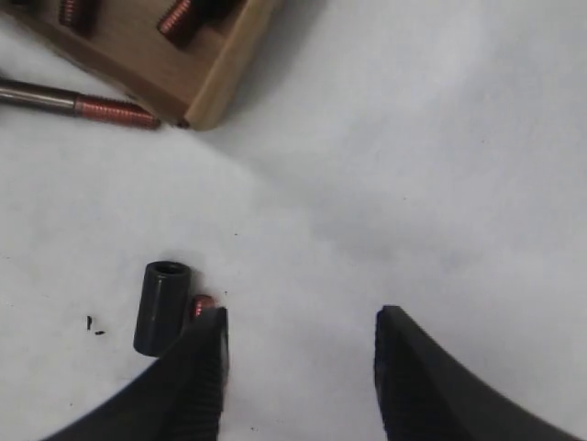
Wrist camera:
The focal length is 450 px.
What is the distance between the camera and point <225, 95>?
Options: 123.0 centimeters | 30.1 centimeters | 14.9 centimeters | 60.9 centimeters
14.9 centimeters
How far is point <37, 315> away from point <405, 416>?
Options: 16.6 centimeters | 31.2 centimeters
16.6 centimeters
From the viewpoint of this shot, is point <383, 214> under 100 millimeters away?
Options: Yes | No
No
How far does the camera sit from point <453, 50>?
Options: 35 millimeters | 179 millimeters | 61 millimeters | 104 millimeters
179 millimeters
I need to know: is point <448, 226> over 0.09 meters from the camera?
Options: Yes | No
Yes
